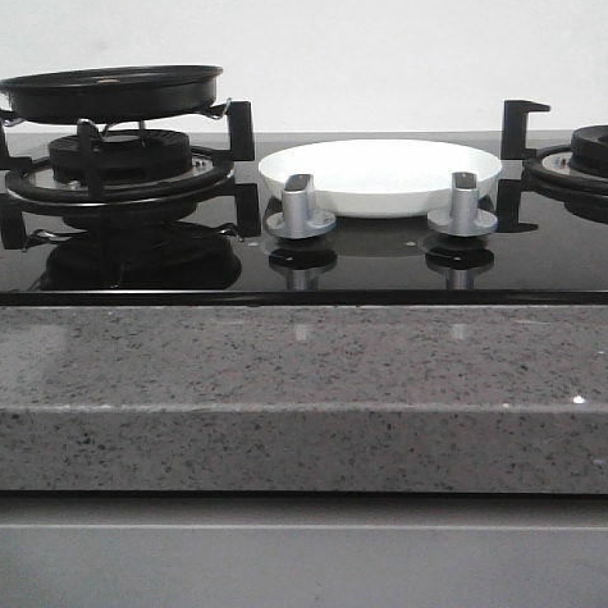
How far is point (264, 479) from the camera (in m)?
0.245
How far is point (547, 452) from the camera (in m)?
0.239
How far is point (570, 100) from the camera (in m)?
0.770
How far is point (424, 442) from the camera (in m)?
0.237
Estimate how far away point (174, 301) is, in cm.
31.6
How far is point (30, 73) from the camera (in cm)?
76.9
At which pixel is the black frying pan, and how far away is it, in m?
(178, 92), 0.461 m
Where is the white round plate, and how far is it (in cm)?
(378, 178), 27.1 cm
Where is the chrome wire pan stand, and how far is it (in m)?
(7, 115), 0.503 m
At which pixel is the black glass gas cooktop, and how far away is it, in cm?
(456, 252), 35.6 cm
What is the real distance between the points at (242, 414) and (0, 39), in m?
0.750
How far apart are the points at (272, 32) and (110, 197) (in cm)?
39.0
